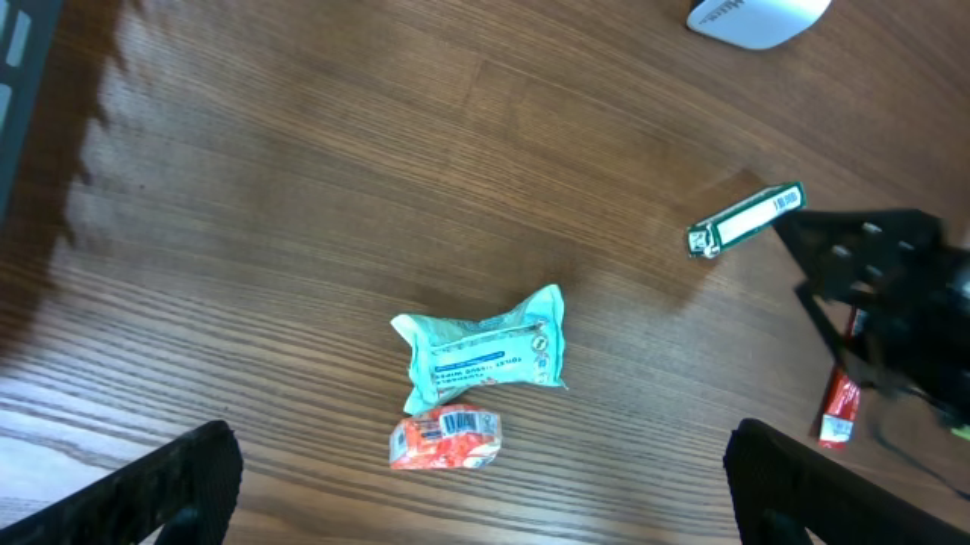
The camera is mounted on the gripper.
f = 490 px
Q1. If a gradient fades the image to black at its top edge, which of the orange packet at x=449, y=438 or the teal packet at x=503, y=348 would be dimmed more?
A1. the teal packet

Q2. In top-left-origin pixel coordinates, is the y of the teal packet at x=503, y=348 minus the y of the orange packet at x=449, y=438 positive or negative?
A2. negative

